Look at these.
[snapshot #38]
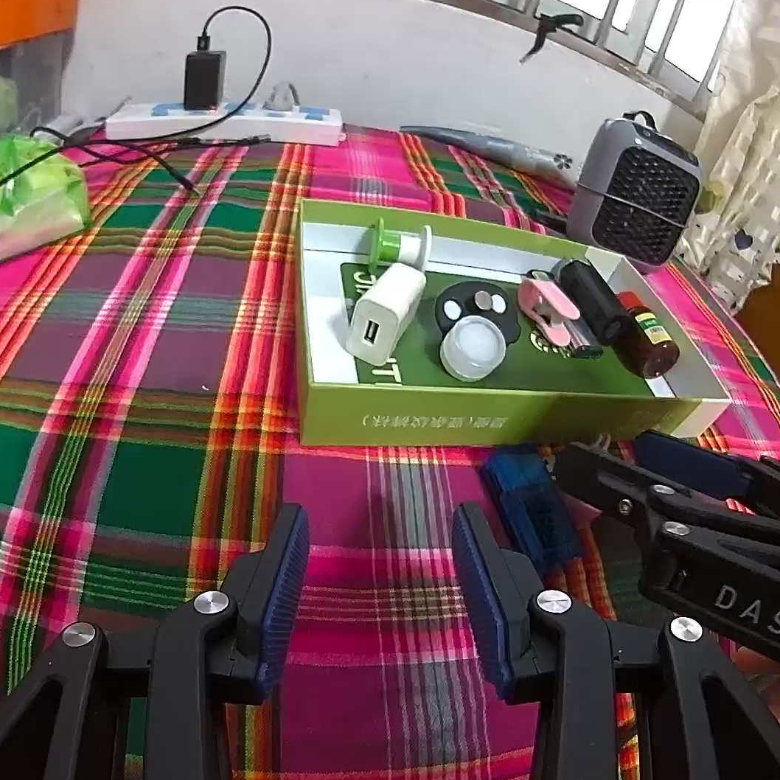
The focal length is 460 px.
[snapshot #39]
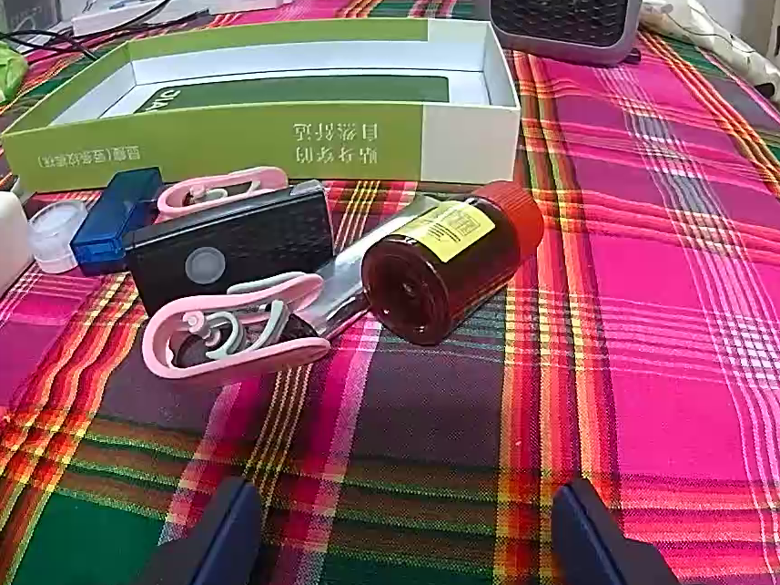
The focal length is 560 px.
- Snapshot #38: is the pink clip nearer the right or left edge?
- Right
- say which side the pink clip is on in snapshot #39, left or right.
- Left
